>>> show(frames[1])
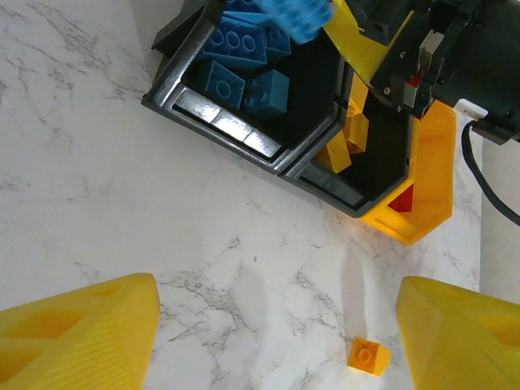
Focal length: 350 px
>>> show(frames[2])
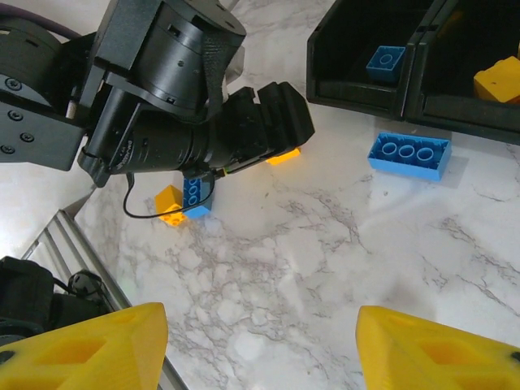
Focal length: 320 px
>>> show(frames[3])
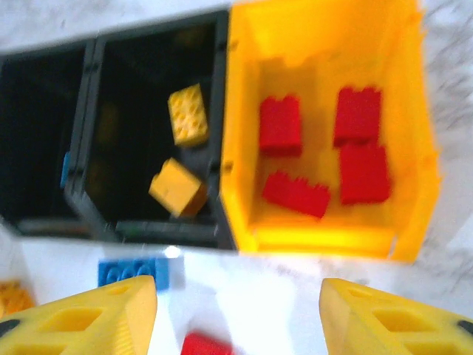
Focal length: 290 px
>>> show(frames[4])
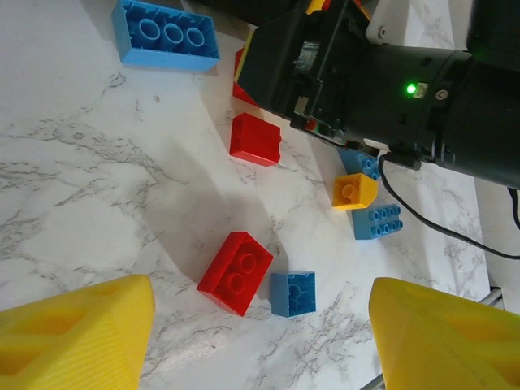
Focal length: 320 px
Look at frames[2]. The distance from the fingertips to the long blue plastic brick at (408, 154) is 26cm.
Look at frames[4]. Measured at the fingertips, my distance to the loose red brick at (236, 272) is 12cm.
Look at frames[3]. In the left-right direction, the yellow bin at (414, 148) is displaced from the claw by 10cm right.
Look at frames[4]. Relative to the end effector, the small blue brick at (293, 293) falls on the right.
